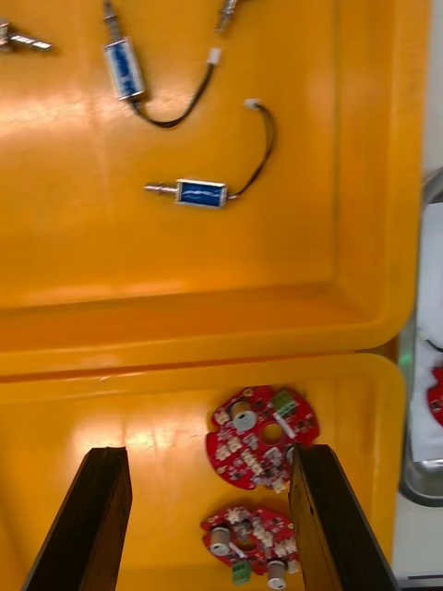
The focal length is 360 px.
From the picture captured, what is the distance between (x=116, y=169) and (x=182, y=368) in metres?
0.135

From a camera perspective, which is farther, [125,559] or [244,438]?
[125,559]

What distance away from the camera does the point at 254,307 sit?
23.3cm

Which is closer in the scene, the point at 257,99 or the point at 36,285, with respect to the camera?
the point at 257,99

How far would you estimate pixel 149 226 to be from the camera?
24.8cm

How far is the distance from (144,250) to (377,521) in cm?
23.9

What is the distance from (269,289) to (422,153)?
0.406 feet

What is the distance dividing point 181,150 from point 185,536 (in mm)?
331

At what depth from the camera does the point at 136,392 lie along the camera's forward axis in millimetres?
212

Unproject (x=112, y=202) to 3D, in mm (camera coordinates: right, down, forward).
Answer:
(-68, -56, 243)

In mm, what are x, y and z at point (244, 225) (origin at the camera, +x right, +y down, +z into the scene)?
(21, -41, 246)

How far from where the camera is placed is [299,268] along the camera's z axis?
25.5 cm

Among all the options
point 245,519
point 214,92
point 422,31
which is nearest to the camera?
point 422,31

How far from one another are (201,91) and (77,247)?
0.429 ft

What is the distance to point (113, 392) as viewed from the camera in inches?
8.37

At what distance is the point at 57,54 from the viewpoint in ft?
0.713

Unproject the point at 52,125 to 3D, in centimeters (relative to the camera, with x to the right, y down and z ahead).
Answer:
(-10.2, -10.3, 22.9)

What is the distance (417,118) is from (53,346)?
0.725 ft

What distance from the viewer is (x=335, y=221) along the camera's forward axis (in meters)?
0.245

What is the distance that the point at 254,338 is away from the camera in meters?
0.200

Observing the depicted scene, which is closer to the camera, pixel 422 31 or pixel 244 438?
pixel 422 31

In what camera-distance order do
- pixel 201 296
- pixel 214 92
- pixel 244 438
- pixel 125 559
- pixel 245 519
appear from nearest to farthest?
pixel 214 92 → pixel 201 296 → pixel 244 438 → pixel 245 519 → pixel 125 559

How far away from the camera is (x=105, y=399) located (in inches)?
11.32
